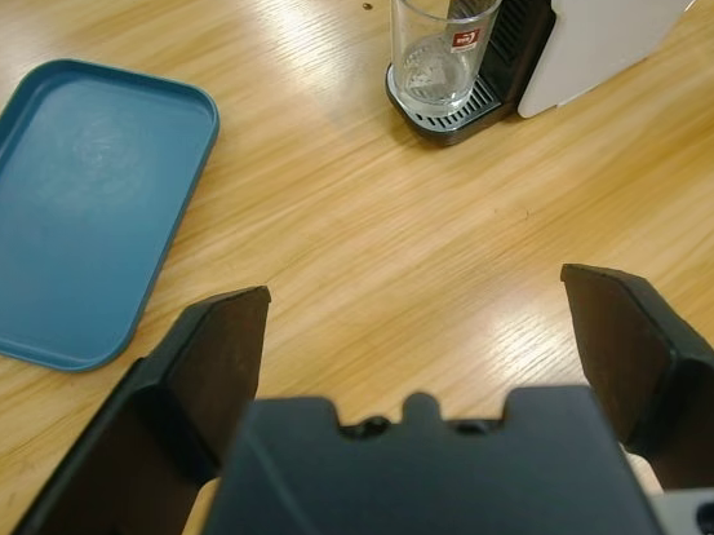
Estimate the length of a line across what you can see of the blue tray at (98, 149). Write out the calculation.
Real size ≈ 23.8 cm
Edges: (9, 354), (129, 73)
Apparent size = √((129 - 9)² + (354 - 73)²) = 306 px
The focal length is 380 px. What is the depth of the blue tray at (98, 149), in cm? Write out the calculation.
Distance from the camera = focal length × real size / apparent size = 380 × 23.8 / 306 = 29.6 cm
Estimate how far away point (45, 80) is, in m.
0.308
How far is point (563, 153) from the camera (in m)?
0.342
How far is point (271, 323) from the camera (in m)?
0.285
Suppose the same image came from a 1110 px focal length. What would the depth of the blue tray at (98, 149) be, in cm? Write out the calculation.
Distance from the camera = focal length × real size / apparent size = 1110 × 23.8 / 306 = 86.3 cm
